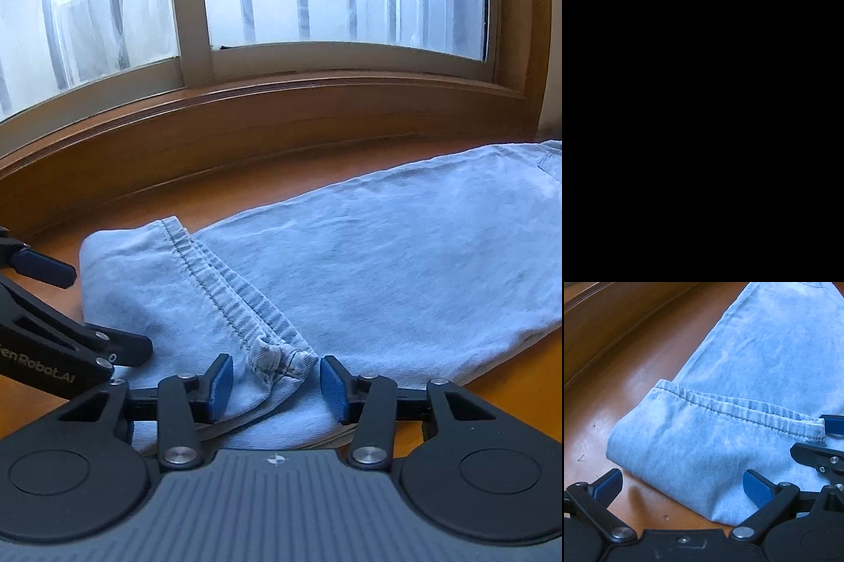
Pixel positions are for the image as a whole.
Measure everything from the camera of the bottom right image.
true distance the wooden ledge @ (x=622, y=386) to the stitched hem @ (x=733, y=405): 12.3 centimeters
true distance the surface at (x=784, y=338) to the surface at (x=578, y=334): 26.7 centimeters
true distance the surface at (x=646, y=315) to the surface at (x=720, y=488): 27.9 centimeters
